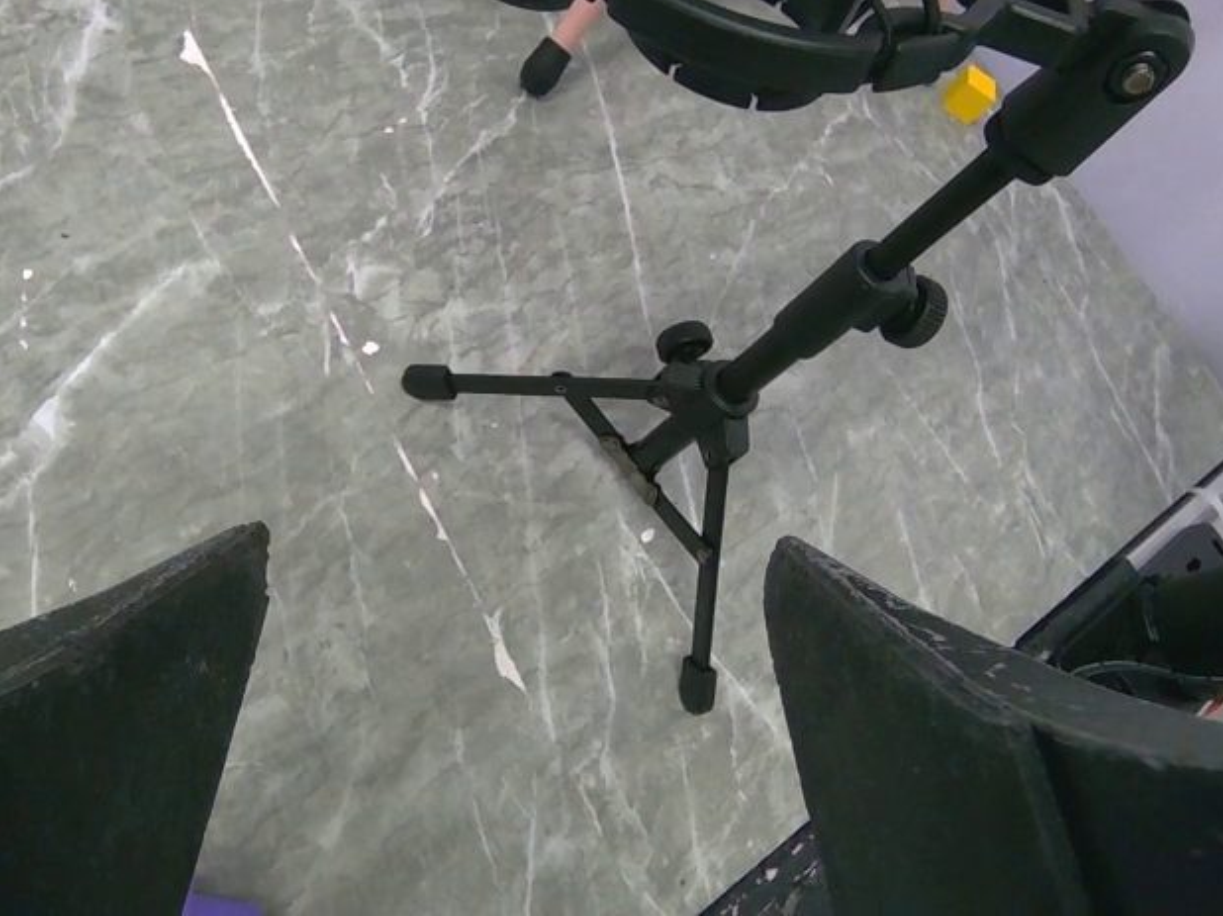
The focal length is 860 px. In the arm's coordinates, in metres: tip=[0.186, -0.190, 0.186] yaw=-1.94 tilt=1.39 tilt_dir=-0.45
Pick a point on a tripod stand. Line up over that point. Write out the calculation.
Tripod stand: at (1079, 99)
Spot straight below the gripper: (323, 716)
Gap right in the image ≈ 0.105 m
Gap up in the image ≈ 0.100 m
Image right, in the arm's axes = (cos(yaw), sin(yaw)) = (cos(-1.94), sin(-1.94)) = (-0.361, -0.933)
Image up, in the arm's axes = (-sin(yaw), cos(yaw)) = (0.933, -0.361)
Move = gap right × image right + gap up × image up = 0.105 × (-0.361, -0.933) + 0.100 × (0.933, -0.361) = (0.055, -0.134) m
Goal = tip + move = (0.186, -0.190) + (0.055, -0.134) = (0.241, -0.324) m
Length of the move = √(0.055² + (-0.134)²) = 0.145 m
Lined up to begin with (within 0.02 m)? 0.145 ≥ 0.02, so no
